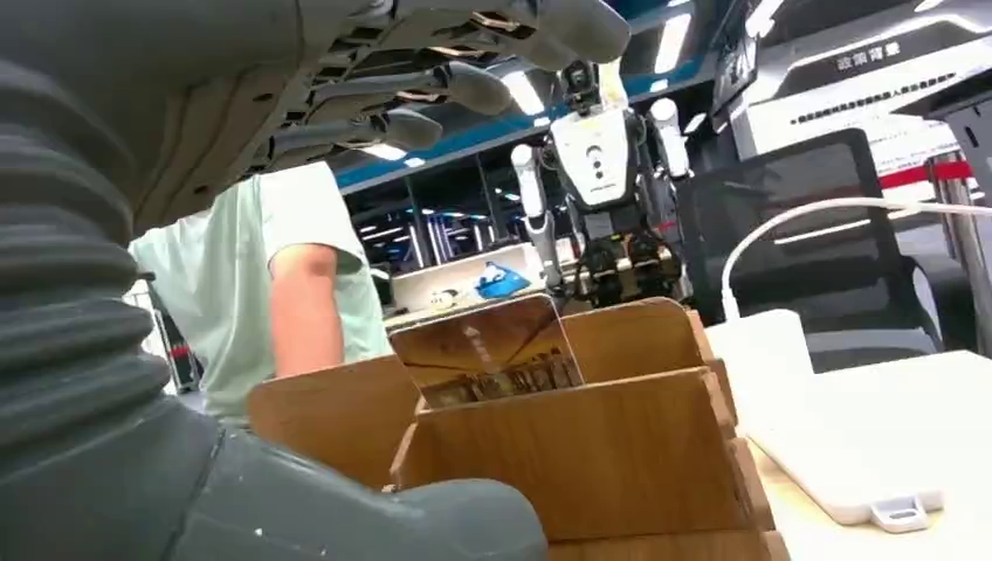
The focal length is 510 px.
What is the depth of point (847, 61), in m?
5.005
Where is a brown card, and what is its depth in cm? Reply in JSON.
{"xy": [490, 353], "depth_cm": 15.4}
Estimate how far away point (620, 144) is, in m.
2.162
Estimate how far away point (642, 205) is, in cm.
223.4
